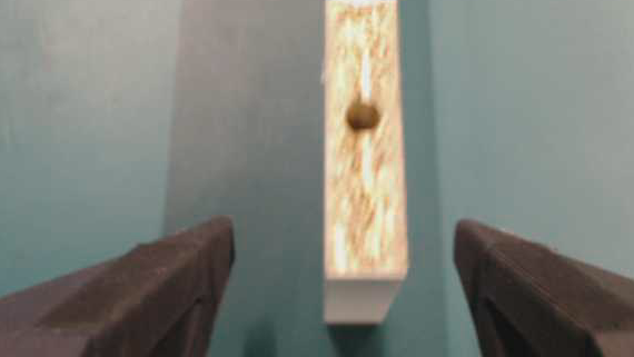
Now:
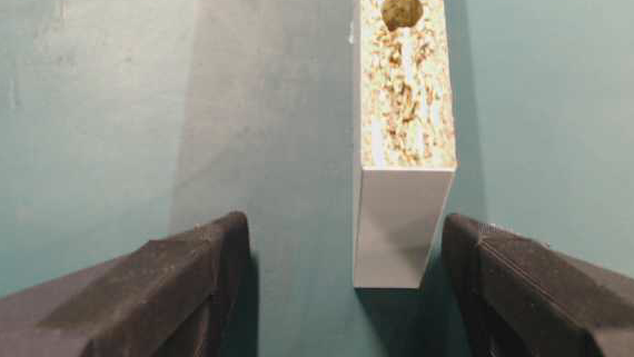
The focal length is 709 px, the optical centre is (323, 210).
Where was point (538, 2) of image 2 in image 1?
[491, 58]
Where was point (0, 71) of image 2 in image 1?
[15, 125]
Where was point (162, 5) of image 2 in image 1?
[156, 59]
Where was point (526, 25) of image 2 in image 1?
[479, 81]
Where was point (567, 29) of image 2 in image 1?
[515, 85]
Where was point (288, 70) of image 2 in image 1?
[268, 125]
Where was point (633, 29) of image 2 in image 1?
[573, 85]
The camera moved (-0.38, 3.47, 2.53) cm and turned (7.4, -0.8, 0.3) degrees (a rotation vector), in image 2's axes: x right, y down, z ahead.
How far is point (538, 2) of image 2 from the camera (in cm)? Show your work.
In image 1: (491, 58)
Lens distortion: small
Without the rotation = (491, 58) rotated by (-7.4, 0.8, -0.3) degrees = (498, 150)
Disparity in y = 150 − 2 = 148 px
Pixels from centre = 150 − 210 = -60 px
Depth = (focal length × move down − pixels from centre × move ahead) / disparity = (709 × 3.47 − (-60) × 2.53) / 148 = (2460.23 − (-151.8)) / 148 = 2612.03 / 148 = 17.6 cm
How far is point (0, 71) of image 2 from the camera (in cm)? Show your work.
In image 1: (15, 125)
Lens distortion: small
Without the rotation = (15, 125) rotated by (-7.4, 0.8, -0.3) degrees = (29, 219)
Disparity in y = 219 − 71 = 148 px
Pixels from centre = 219 − 210 = 9 px
Depth = (focal length × move down − pixels from centre × move ahead) / disparity = (709 × 3.47 − 9 × 2.53) / 148 = (2460.23 − 22.77) / 148 = 2437.46 / 148 = 16.5 cm
